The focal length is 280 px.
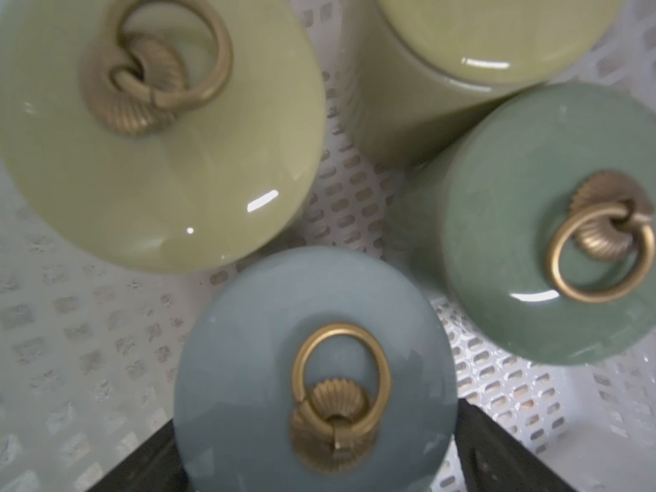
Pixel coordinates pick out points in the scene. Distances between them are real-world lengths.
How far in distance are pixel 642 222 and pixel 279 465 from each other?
0.108 metres

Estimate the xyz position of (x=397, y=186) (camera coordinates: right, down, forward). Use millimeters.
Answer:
(41, -32, 163)

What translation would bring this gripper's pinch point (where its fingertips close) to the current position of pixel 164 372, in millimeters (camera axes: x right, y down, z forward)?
(-95, 14, 63)

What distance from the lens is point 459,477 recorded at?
167mm

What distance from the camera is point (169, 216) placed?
6.5 centimetres

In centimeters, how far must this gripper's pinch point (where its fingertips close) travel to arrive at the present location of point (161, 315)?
11.6

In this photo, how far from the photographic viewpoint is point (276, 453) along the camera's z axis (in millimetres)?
68

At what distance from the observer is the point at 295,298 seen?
0.244 ft

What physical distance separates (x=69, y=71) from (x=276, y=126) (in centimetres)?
4.7

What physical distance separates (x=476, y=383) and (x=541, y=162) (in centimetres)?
14.0

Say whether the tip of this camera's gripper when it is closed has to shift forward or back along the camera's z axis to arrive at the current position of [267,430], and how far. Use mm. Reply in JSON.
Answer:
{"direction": "back", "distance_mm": 25}

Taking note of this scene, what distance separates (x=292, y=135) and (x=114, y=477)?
3.29 inches

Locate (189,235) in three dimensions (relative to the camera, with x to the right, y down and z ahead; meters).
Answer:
(-0.032, -0.002, 0.065)

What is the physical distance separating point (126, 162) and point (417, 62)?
0.076 m

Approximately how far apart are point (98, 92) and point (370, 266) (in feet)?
0.237

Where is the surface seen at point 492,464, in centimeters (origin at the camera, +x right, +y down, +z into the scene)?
(4.3, 5.4, 7.0)

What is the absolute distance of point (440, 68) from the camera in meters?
0.072

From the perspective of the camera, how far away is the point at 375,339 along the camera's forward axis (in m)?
0.069

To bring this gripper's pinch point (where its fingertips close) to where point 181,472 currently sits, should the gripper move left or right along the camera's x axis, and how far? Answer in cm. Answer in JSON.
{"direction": "left", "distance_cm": 4.4}

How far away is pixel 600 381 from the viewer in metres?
0.168

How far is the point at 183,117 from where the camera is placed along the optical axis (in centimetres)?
6.3

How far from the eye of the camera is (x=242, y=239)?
0.067 m
